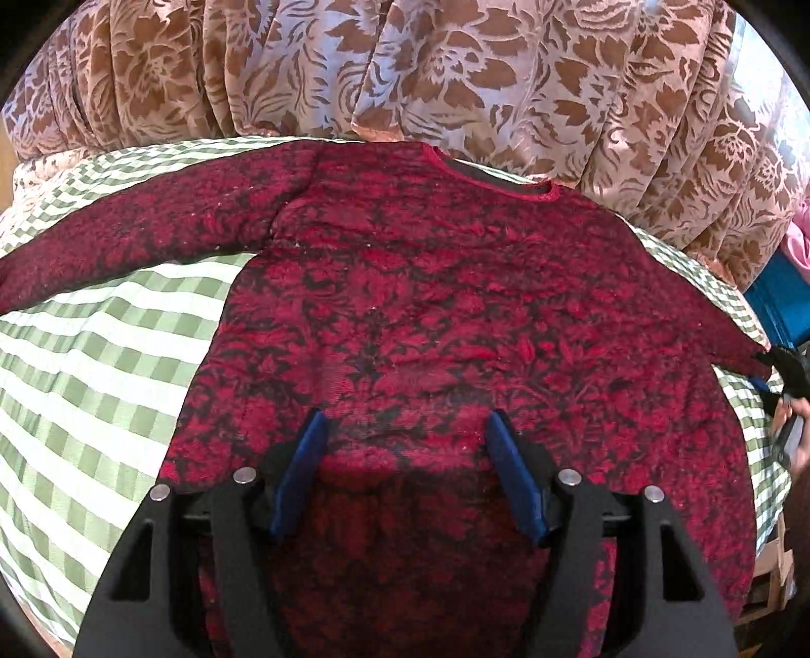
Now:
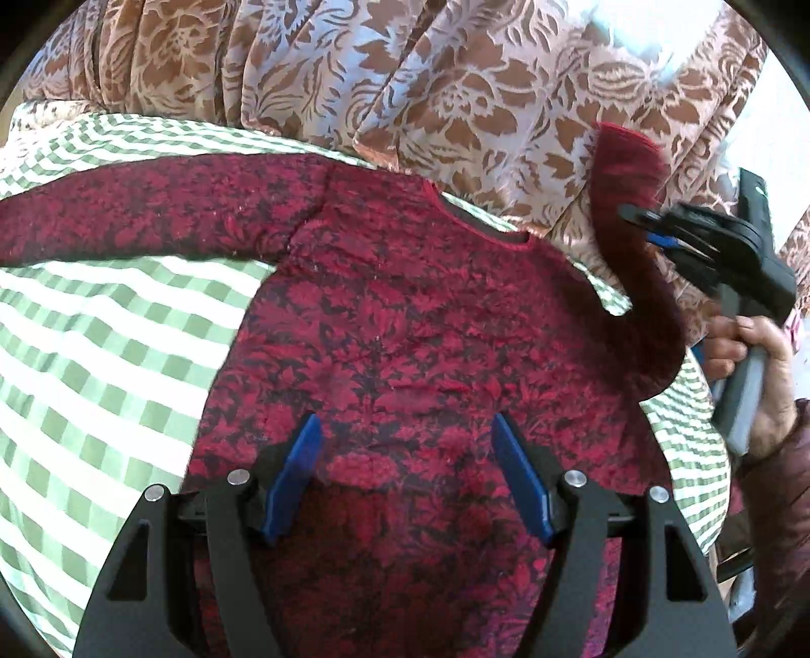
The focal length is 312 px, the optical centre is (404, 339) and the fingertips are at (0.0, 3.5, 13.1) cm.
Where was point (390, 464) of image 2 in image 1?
[388, 458]
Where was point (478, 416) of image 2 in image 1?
[506, 388]
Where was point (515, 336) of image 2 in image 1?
[546, 288]
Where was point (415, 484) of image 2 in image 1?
[420, 480]
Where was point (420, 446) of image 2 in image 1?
[428, 433]
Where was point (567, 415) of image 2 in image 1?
[622, 375]
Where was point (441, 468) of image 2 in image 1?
[455, 459]
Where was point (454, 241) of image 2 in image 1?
[463, 197]
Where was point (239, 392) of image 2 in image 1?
[215, 386]
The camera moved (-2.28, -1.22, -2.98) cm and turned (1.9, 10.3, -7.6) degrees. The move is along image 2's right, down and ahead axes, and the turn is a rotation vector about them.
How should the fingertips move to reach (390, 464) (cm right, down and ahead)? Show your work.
Same point in image 1: (388, 458)
Lens distortion: small
Corrected for the turn = (388, 458) rotated by (-1.9, -10.3, 7.6) degrees = (313, 467)
Shift in x = 313 - 390 = -77 px
Pixels from centre = 313 - 404 = -91 px
Depth = (focal length * move right - pixels from centre * move ahead) / shift = (312 * (-2.28) - (-91) * (-2.98)) / (-77) = (-711.36 - 271.18) / (-77) = -982.54 / (-77) = 12.8 cm
Right of the camera ≈ -0.6 cm
Down from the camera ≈ 5.4 cm
Offset = (right, down, depth) - fingertips = (-0.6, 5.4, 12.8) - (0.0, 3.5, 13.1) = (-0.6, 1.9, -0.3) cm
Would closing now pinch that exact spot? no
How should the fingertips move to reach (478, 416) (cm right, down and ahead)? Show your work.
Same point in image 1: (506, 388)
Lens distortion: small
Corrected for the turn = (506, 388) rotated by (-1.9, -10.3, 7.6) degrees = (440, 406)
Shift in x = 440 - 478 = -38 px
Pixels from centre = 440 - 404 = 36 px
Depth = (focal length * move right - pixels from centre * move ahead) / shift = (312 * (-2.28) - 36 * (-2.98)) / (-38) = (-711.36 - (-107.28)) / (-38) = -604.08 / (-38) = 15.9 cm
Right of the camera ≈ 3.9 cm
Down from the camera ≈ 4.1 cm
Offset = (right, down, depth) - fingertips = (3.9, 4.1, 15.9) - (0.0, 3.5, 13.1) = (3.9, 0.6, 2.8) cm
Would closing now pinch that exact spot? no
